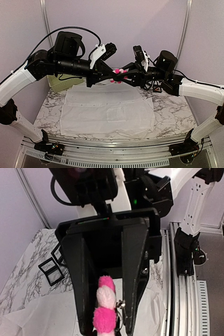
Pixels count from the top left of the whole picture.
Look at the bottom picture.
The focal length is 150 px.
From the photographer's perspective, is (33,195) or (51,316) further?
(33,195)

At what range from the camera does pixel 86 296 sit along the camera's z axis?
100 millimetres

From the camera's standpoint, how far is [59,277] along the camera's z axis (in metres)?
0.588

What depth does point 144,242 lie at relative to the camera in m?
0.109

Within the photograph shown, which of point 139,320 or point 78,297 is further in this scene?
point 139,320

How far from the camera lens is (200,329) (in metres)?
0.388

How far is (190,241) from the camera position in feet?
1.551

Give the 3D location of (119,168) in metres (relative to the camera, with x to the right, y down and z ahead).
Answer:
(0.006, -0.064, 0.106)

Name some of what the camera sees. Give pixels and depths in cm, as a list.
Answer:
- fluffy pink-and-white brooch (104, 316): 7.7 cm
- small metal clasp (120, 305): 9.0 cm

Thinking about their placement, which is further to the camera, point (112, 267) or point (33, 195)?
point (33, 195)

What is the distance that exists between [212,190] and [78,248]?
0.695m

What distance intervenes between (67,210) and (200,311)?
79.0 centimetres

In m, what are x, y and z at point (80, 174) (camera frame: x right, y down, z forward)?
(-0.018, -0.046, 0.081)

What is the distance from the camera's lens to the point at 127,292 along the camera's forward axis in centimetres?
9.4

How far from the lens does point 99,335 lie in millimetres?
72

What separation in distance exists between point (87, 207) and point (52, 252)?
1.642ft

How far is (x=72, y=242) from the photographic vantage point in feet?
0.397

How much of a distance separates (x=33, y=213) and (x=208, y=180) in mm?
858
